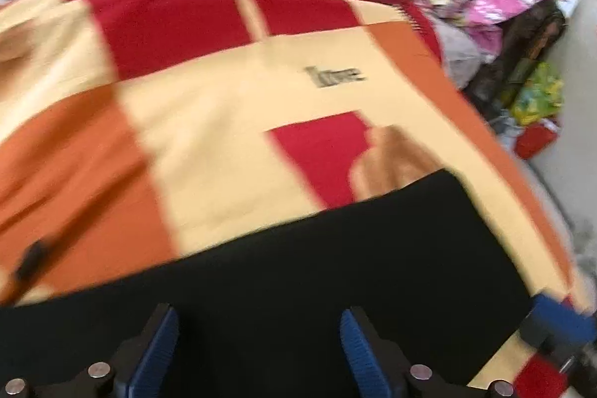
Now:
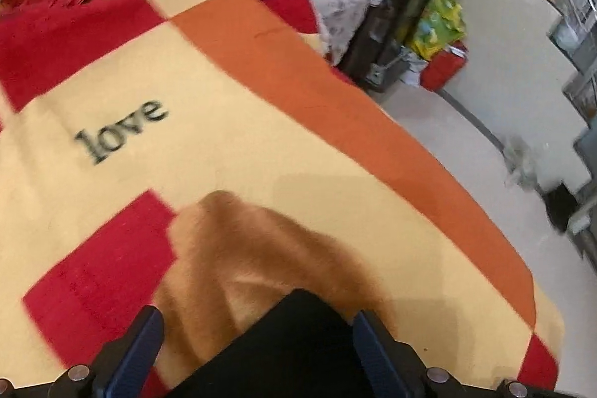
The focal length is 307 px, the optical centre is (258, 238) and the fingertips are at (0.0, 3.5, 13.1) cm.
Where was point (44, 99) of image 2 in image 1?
[289, 37]
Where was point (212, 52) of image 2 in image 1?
[391, 55]
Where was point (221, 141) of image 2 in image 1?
[396, 104]
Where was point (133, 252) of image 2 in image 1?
[345, 134]
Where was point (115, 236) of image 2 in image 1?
[334, 124]
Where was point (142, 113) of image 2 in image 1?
[350, 72]
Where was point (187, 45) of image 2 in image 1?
[376, 45]
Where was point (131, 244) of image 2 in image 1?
[344, 130]
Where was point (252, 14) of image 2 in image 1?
[412, 40]
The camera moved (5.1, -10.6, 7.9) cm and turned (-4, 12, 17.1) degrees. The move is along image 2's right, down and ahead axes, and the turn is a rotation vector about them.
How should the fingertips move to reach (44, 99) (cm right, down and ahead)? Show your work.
In image 1: (289, 37)
Lens distortion: too large to triangulate
Depth ≈ 13.7 cm
Right of the camera ≈ -12.9 cm
Down from the camera ≈ -8.3 cm
Offset = (right, down, depth) - fingertips = (-12.9, -8.3, 13.7) - (0.0, 3.5, 13.1) = (-12.9, -11.8, 0.6) cm
Would closing now pinch that exact spot? no
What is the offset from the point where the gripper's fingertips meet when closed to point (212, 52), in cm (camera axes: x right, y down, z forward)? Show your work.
In image 1: (391, 55)
Lens distortion: too large to triangulate
Depth ≈ 18.1 cm
Right of the camera ≈ -3.2 cm
Down from the camera ≈ -12.7 cm
Offset = (right, down, depth) - fingertips = (-3.2, -12.7, 18.1) - (0.0, 3.5, 13.1) = (-3.2, -16.2, 5.0) cm
Would closing now pinch that exact spot? no
